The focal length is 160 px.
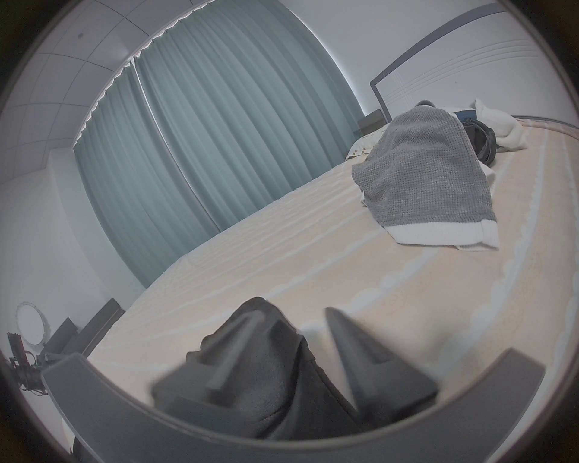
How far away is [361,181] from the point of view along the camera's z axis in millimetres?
208

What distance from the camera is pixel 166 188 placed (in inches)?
48.72

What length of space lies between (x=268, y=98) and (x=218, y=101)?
42.9 cm

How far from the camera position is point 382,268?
14.2cm

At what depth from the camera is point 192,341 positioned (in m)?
0.17

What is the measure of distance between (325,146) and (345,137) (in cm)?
22.0

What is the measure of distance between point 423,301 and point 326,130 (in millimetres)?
1481

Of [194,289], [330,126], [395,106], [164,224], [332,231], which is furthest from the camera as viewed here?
[164,224]

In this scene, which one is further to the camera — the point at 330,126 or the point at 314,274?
the point at 330,126

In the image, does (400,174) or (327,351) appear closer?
(327,351)

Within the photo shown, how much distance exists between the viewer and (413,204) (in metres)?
0.14

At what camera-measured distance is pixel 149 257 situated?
4.961 ft

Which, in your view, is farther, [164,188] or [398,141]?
[164,188]

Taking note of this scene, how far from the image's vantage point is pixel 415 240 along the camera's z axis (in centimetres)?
13.8

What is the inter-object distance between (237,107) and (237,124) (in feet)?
0.52

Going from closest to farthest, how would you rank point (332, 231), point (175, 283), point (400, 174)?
point (400, 174)
point (332, 231)
point (175, 283)

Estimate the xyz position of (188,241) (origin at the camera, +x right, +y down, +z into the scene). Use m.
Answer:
(-1.046, 0.109, 1.450)

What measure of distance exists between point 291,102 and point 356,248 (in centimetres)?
144.1

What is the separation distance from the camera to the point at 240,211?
4.473ft

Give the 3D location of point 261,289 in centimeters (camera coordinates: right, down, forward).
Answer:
(-4.1, 8.5, 21.9)

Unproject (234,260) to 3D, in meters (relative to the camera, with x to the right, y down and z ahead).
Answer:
(-0.140, 0.075, 0.382)

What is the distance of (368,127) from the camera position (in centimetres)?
111.6

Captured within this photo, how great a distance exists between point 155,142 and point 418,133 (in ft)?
6.03
